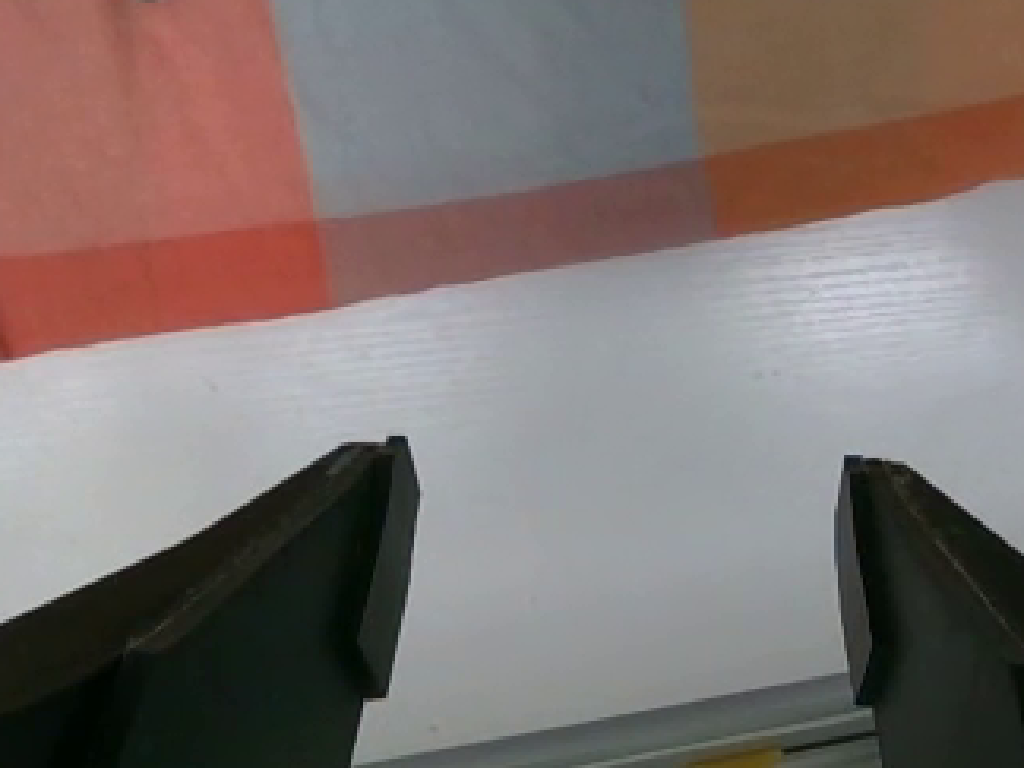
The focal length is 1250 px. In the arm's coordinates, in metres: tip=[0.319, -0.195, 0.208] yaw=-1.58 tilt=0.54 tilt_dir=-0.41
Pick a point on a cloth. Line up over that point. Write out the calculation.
Cloth: pixel (459, 48)
Spot straight below the gripper: (476, 135)
Offset right in the picture ~ -0.003 m
Offset up in the picture ~ 0.023 m
Picture right, in the arm's axes = (cos(yaw), sin(yaw)) = (cos(-1.58), sin(-1.58)) = (-0.009, -1.000)
Picture up, in the arm's axes = (-sin(yaw), cos(yaw)) = (1.000, -0.009)
Move = offset right * picture right + offset up * picture up = -0.003 * (-0.009, -1.000) + 0.023 * (1.000, -0.009) = (0.023, 0.003) m
Goal = tip + move = (0.319, -0.195) + (0.023, 0.003) = (0.342, -0.192) m
Length of the move = sqrt(0.023**2 + 0.003**2) = 0.023 m
Already lined up (within 0.02 m)? 0.023 >= 0.02, so no
